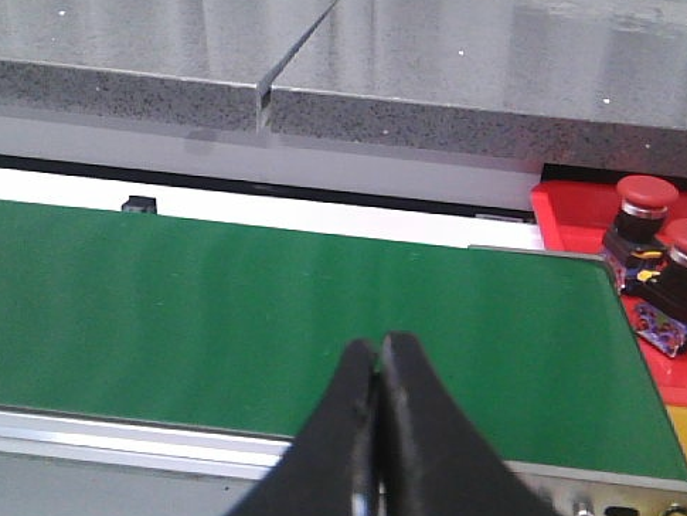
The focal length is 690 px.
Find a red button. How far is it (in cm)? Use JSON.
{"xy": [645, 192], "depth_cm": 43.1}
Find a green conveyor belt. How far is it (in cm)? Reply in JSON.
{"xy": [114, 315], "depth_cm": 29.8}
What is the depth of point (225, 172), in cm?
56.5
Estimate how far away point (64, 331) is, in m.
0.29
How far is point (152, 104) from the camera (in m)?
0.53
